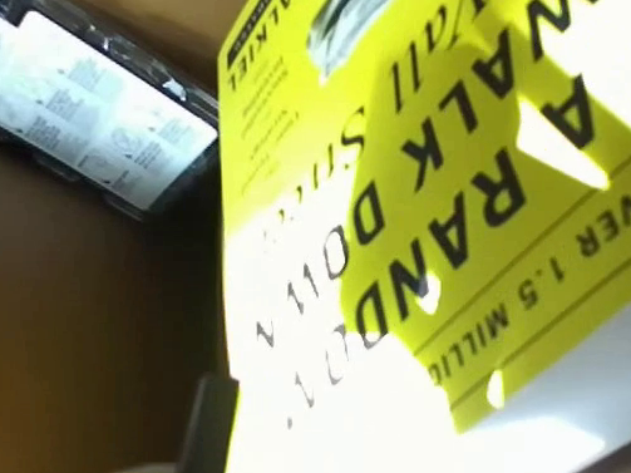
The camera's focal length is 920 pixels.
1. Estimate the distance from the camera to the point at column 192, row 295. In centimeters, please.
Approximately 44.1 centimeters.
2. Which is at less depth: the point at column 174, row 198 or the point at column 210, row 468?
The point at column 210, row 468.
3. Is the point at column 26, row 320 located more distant from the camera compared to the point at column 262, row 369? (yes/no)
Yes.
4. From the camera's point of view, is the point at column 215, row 364 more than 70 centimeters away? (yes/no)
No.
5. What is the depth value of the point at column 116, row 217? In centimeters, please.
Approximately 45.0 centimeters.
6. How far apart, point to point, are the point at column 26, row 320 and the point at column 215, row 364? In centimeters, please.
Approximately 8.5 centimeters.
7. How far do you reckon the point at column 116, row 217 is from the point at column 192, row 295? In centimeters, please.
Approximately 5.4 centimeters.
